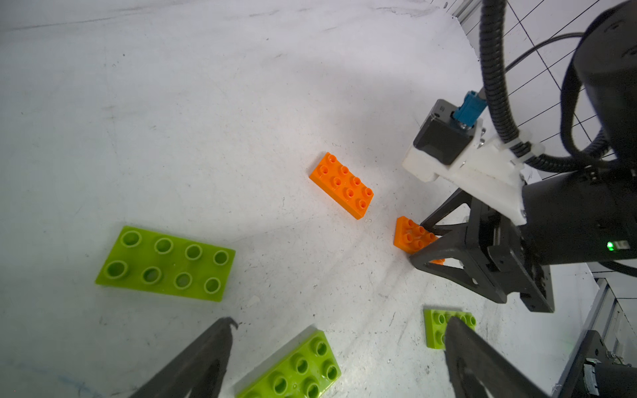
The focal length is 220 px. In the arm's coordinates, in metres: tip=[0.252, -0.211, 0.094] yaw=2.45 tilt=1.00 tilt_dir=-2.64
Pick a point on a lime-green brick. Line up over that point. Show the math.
Lime-green brick: at (292, 368)
Where the gripper would land: (272, 318)
Error right in the picture ≈ 0.014 m
Error up in the picture ≈ -0.028 m
Picture right, in the arm's axes = (cos(yaw), sin(yaw)) = (cos(2.45), sin(2.45)) = (-0.770, 0.638)
Picture up, in the arm's axes = (-sin(yaw), cos(yaw)) = (-0.638, -0.770)
Move = error right · picture right + error up · picture up = 0.014 · (-0.770, 0.638) + (-0.028) · (-0.638, -0.770) = (0.007, 0.030) m
Goal = tip + move = (0.252, -0.211) + (0.007, 0.030) = (0.259, -0.181) m
Length of the move = √(0.007² + 0.030²) = 0.031 m
Lined up to begin with (within 0.02 m)? 0.031 ≥ 0.02, so no
